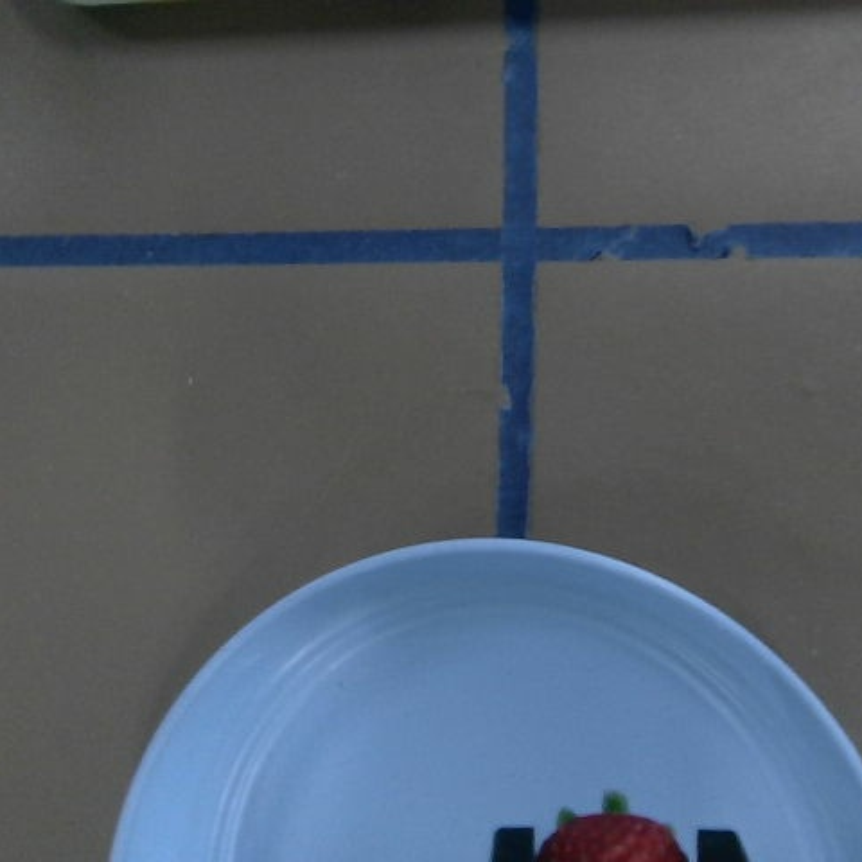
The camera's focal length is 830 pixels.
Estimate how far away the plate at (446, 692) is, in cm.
20.6
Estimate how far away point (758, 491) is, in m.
0.223
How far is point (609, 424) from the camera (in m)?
0.229
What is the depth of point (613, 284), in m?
0.232
